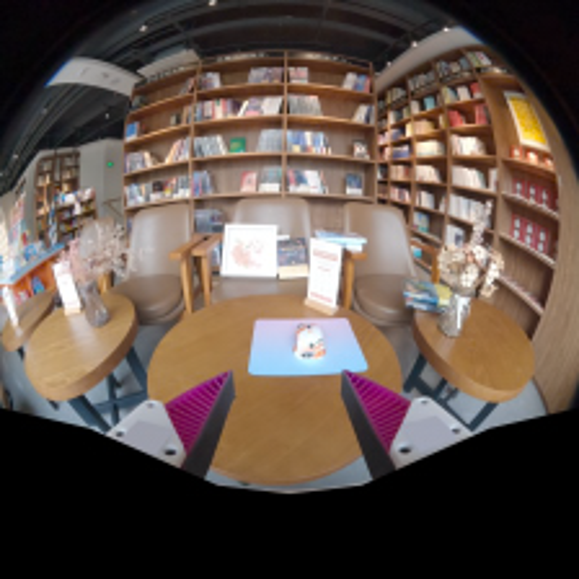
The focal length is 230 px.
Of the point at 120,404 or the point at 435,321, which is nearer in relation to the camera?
the point at 435,321

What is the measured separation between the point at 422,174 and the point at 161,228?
2989 millimetres

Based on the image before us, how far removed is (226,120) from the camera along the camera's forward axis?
1518 mm

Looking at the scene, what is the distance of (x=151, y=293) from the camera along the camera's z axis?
949 millimetres

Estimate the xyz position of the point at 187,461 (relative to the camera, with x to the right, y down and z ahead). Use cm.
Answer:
(-3.9, 6.5, 5.9)

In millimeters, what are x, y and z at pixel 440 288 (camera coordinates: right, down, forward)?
(593, -1, 746)

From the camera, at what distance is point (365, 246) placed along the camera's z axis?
4.034ft

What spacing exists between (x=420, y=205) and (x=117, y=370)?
3595mm

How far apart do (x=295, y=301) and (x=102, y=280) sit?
3.683ft

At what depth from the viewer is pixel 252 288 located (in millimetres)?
1029

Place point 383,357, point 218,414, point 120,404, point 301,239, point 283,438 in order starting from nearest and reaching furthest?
1. point 218,414
2. point 283,438
3. point 383,357
4. point 120,404
5. point 301,239

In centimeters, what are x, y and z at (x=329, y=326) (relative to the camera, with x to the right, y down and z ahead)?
(10.9, 10.5, 60.7)

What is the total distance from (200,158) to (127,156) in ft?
2.913

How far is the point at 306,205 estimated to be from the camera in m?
1.200

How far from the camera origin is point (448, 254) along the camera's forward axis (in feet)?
1.593

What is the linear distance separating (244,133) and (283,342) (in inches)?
84.33

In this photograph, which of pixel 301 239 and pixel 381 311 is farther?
pixel 301 239

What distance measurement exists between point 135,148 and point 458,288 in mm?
2868

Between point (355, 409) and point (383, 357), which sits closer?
point (355, 409)

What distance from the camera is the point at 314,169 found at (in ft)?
6.660

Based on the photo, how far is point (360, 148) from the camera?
5.814 feet

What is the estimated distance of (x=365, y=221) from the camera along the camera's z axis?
121.6cm

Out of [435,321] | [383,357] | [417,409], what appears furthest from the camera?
[435,321]
